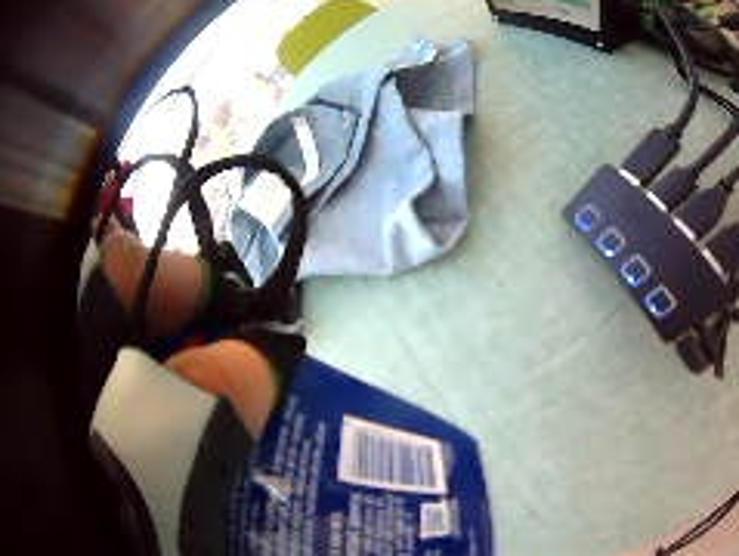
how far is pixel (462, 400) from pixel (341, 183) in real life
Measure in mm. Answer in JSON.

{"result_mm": 210}

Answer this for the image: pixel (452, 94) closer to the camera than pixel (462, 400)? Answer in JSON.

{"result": false}

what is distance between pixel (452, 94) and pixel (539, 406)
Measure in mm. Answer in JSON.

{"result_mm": 250}

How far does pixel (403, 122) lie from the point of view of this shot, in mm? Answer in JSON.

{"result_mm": 159}

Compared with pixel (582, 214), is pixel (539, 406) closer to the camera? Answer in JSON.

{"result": false}

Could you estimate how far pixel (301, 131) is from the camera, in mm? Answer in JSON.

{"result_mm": 223}

